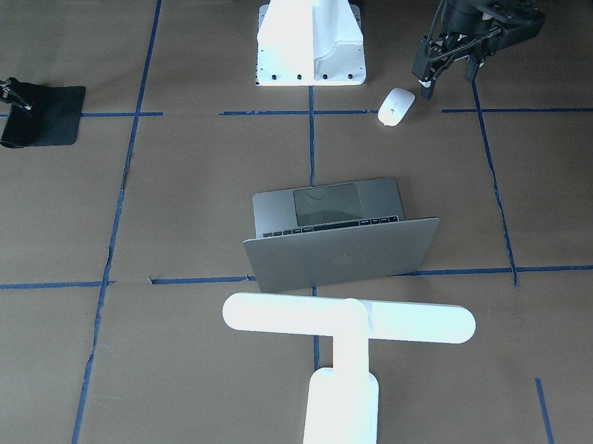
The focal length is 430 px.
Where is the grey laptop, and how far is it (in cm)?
(315, 237), 65.2 cm
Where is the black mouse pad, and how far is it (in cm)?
(41, 116), 95.4 cm
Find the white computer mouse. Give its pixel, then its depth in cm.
(396, 105), 98.6 cm
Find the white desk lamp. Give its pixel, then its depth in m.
(342, 404), 0.423 m
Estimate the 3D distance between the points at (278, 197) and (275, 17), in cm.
43.3
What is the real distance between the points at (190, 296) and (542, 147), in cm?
83.1
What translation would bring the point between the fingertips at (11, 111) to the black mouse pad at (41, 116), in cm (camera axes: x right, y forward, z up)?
4.7, 2.4, -0.3
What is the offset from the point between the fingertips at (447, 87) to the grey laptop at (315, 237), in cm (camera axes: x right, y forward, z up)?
-21.3, -5.0, -24.5
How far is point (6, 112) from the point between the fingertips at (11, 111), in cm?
3.4
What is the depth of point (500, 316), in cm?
81.6
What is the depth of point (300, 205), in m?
0.886
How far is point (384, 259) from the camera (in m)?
0.752
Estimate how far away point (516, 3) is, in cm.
54.5
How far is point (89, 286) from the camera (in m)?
0.810
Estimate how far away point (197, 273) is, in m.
0.829
